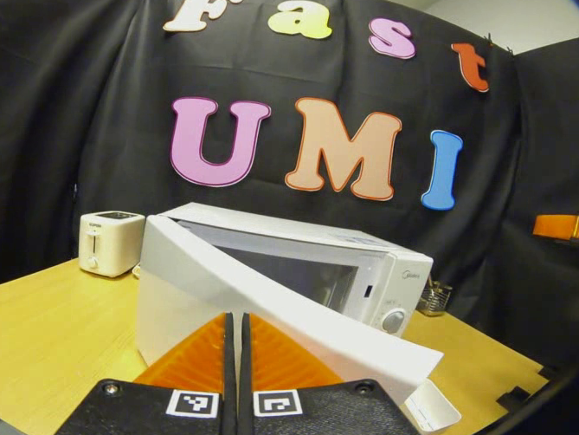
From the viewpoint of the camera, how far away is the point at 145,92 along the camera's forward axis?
2.464 feet

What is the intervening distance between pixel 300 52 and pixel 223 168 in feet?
1.677

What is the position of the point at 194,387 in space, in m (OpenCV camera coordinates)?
(-0.029, 0.069, 0.076)

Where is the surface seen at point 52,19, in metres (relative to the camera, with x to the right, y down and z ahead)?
(-0.622, -0.624, 0.346)

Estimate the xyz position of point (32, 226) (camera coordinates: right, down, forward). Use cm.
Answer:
(-71.5, 5.2, 53.3)

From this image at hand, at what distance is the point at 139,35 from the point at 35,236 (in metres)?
0.912

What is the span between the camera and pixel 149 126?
30.25 inches

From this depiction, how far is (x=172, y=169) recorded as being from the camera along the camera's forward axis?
79.3 centimetres

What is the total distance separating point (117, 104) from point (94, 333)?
82.2cm

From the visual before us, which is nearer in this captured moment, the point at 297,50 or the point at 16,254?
the point at 16,254

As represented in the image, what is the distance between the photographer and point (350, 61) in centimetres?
77.1

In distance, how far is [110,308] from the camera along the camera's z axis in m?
0.432

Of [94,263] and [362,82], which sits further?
[362,82]

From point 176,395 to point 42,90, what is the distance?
33.61 inches

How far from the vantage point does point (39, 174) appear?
53.1 cm

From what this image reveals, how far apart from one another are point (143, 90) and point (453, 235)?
118.5 centimetres

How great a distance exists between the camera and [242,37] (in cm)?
75.1

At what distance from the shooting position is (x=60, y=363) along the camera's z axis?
0.728 feet

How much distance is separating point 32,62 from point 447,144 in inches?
50.49

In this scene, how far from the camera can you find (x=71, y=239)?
731 millimetres
